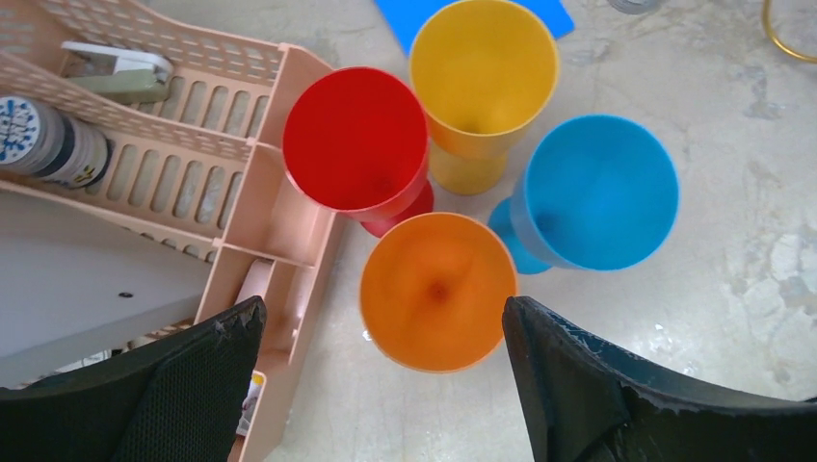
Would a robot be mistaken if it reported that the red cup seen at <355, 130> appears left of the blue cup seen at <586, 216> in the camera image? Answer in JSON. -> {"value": "no"}
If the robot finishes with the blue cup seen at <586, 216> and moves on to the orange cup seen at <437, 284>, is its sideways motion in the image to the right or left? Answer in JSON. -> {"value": "left"}
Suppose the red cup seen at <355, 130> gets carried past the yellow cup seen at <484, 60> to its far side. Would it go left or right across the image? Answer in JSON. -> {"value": "right"}
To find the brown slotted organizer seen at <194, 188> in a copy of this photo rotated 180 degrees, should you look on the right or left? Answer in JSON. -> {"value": "right"}
